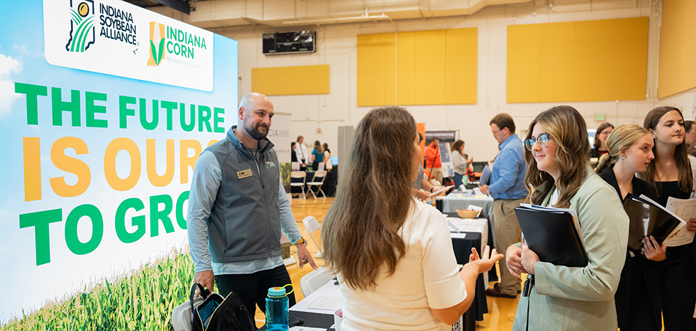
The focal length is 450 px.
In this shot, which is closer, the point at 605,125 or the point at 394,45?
the point at 605,125

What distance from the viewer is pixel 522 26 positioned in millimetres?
12820

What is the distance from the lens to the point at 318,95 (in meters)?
14.7

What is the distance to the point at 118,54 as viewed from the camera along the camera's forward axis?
3098 millimetres

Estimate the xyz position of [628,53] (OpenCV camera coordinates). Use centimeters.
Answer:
(759, -303, 1208)

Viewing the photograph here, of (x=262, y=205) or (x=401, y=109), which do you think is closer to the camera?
(x=401, y=109)

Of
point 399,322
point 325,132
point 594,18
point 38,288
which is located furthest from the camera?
point 325,132

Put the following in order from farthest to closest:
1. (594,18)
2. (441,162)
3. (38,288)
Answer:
(594,18), (441,162), (38,288)

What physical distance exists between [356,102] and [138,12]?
37.0 feet

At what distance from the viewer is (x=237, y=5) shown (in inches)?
549

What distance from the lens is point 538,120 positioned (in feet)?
5.47

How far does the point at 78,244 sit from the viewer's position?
9.08ft

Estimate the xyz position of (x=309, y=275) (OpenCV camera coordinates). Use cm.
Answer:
(-23, 66, 266)

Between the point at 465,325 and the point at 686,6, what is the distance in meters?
10.6

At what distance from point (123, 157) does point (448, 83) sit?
38.0 feet

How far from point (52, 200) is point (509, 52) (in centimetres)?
1268

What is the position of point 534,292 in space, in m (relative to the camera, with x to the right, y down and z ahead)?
(0.68, 0.46, 1.63)

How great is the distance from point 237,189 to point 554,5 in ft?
41.6

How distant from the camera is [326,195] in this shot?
13117 millimetres

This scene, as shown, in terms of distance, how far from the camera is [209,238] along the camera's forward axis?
265 cm

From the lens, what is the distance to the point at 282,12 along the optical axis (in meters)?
13.9

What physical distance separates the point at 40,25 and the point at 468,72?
1212 cm

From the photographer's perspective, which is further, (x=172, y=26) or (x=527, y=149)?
(x=172, y=26)
